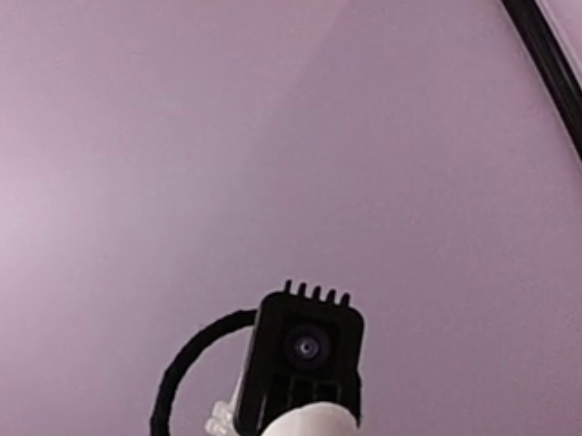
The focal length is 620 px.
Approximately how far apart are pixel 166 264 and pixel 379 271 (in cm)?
22.2

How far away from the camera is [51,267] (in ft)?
1.966

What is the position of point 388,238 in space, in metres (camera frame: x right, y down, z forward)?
(0.104, 0.022, 0.663)

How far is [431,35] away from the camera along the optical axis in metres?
0.726

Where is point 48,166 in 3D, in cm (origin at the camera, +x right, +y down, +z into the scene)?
(-25.3, -5.8, 61.8)

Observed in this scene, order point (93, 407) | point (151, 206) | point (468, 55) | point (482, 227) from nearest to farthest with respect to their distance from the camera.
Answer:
1. point (93, 407)
2. point (151, 206)
3. point (482, 227)
4. point (468, 55)

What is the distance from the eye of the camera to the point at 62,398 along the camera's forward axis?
575mm

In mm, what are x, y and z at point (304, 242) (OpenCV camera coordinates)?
(14, 26, 647)

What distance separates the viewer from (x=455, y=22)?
28.99 inches

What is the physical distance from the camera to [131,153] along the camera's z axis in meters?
0.635

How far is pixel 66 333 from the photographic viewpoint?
0.589m

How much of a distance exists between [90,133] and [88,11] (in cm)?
14.8

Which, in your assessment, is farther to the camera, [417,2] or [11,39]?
[417,2]

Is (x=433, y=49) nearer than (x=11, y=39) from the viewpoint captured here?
No

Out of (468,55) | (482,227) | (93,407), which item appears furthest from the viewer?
(468,55)

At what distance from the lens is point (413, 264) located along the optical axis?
2.172ft

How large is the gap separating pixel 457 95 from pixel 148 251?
397 millimetres

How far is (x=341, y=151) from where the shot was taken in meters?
0.674

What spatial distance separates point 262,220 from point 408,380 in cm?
22.8

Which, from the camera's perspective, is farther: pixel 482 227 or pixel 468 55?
pixel 468 55

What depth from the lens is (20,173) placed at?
0.611 metres

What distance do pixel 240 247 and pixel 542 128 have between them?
40.2 cm

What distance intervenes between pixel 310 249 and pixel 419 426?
0.221 metres
